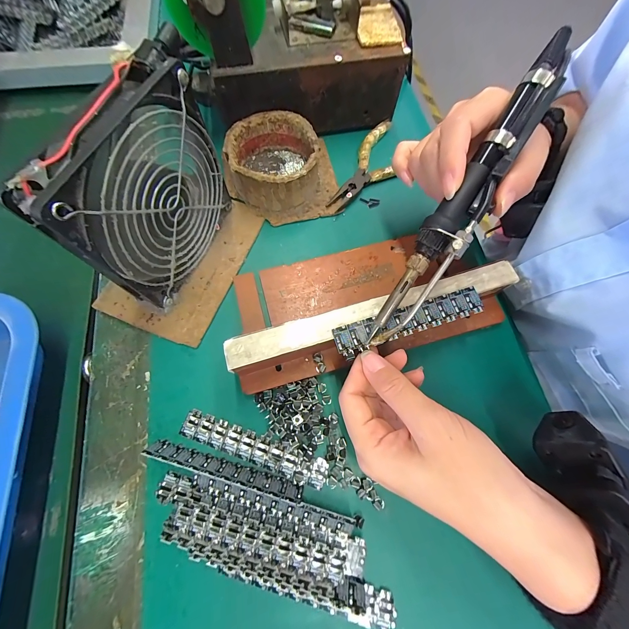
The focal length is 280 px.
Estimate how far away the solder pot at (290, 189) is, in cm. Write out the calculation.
Opposite edges: (223, 170), (333, 170)
Physical size ≈ 10.4 cm
Apparent size = 333 - 223 = 110 px
Distance from the camera = focal length × physical size / apparent size = 280 × 10.4 / 110 = 26.5 cm
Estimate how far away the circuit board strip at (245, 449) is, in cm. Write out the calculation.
Opposite edges: (183, 421), (327, 477)
Physical size ≈ 11.0 cm
Apparent size = √((327 - 183)² + (477 - 421)²) = 155 px
Distance from the camera = focal length × physical size / apparent size = 280 × 11.0 / 155 = 19.9 cm
